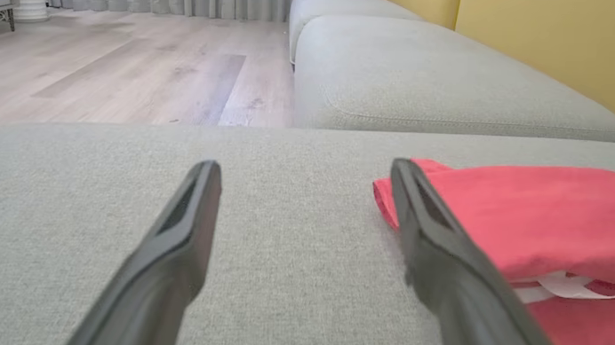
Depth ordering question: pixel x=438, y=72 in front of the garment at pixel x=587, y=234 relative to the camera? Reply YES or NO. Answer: NO.
